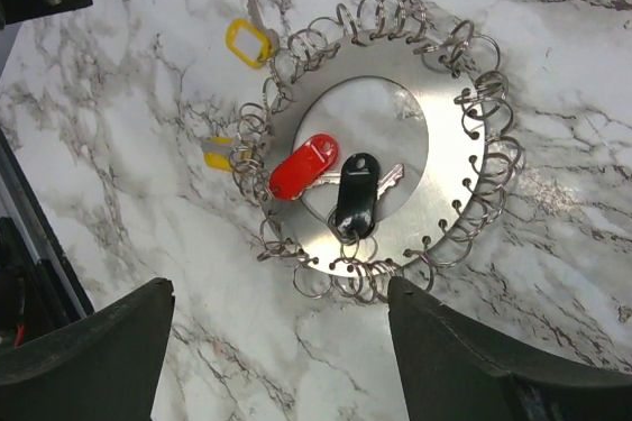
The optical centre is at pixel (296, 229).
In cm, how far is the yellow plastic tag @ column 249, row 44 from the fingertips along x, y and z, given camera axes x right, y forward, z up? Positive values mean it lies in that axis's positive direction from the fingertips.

(-2.6, 15.3, 14.7)

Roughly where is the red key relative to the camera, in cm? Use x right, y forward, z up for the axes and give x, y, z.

(1.2, 25.8, 4.4)

